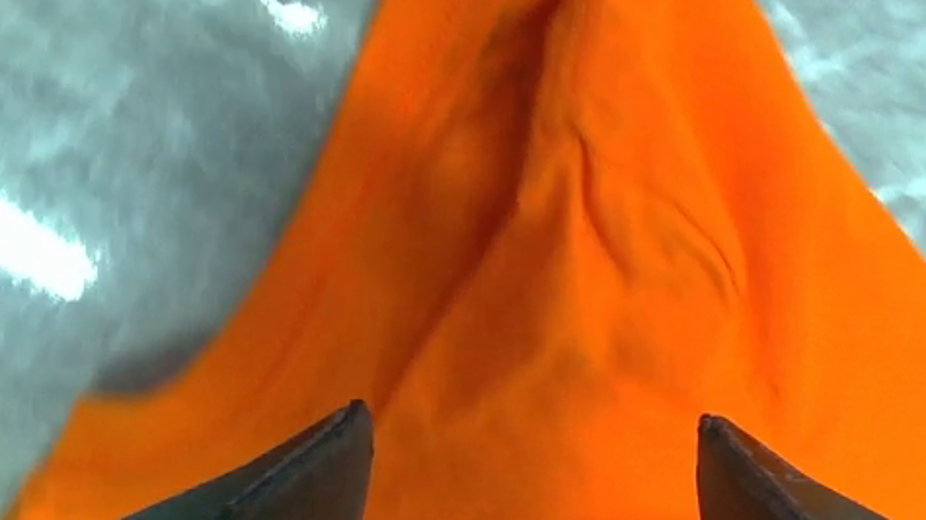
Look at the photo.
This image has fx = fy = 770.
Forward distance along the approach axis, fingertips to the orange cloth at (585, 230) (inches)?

~2.4 inches

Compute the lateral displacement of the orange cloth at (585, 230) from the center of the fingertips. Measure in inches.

0.4 inches to the right

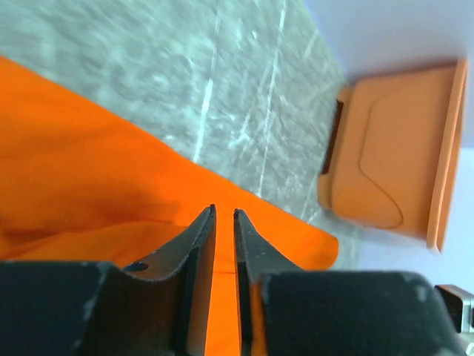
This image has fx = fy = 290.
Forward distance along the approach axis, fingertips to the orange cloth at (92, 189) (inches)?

~1.1 inches

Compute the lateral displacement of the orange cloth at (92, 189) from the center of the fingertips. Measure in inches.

3.3 inches to the left

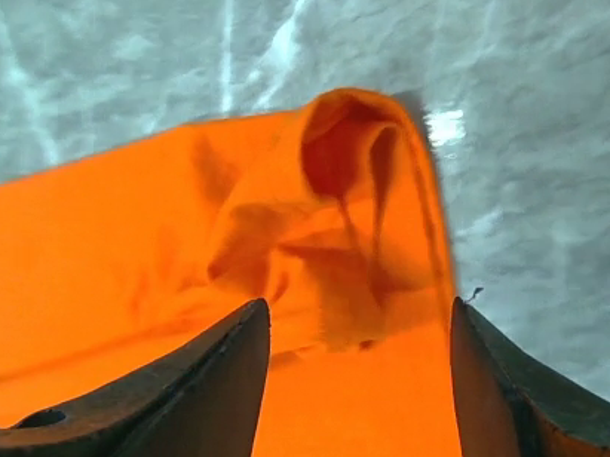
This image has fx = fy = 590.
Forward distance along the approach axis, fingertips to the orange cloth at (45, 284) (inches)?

~3.6 inches

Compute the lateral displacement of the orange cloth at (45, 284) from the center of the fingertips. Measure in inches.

6.5 inches to the left

